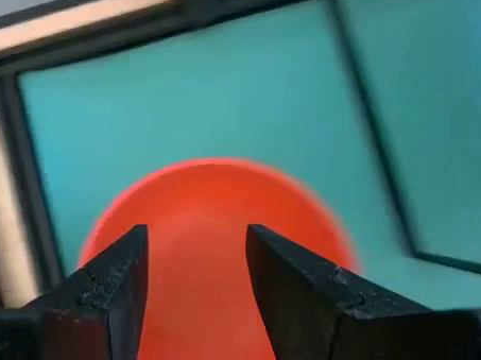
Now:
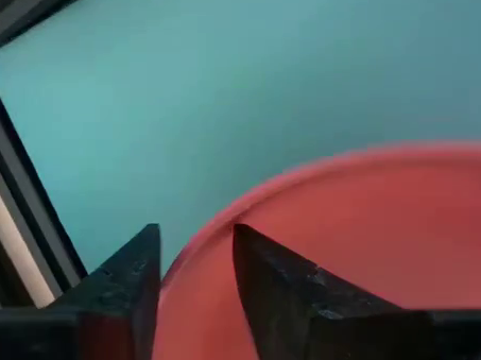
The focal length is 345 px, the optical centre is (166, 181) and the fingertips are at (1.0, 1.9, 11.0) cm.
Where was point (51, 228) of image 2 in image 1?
[42, 206]
